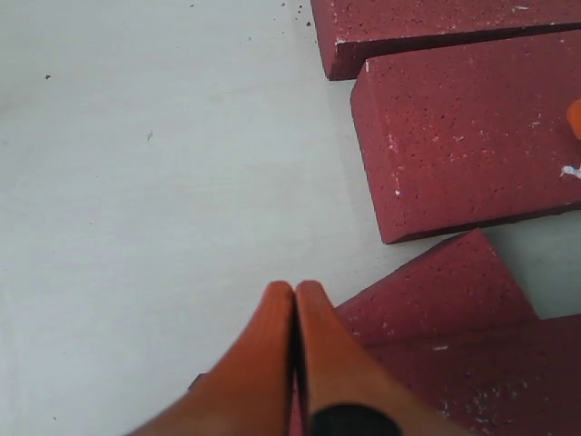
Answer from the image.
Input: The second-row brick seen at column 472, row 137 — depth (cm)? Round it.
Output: around 28 cm
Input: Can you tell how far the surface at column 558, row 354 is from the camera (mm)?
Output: around 209 mm
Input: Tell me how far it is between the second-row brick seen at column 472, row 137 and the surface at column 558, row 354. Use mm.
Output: around 133 mm
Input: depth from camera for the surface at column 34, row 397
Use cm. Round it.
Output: around 27 cm
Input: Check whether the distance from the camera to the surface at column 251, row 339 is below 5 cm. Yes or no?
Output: no
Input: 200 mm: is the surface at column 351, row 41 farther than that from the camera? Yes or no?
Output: yes
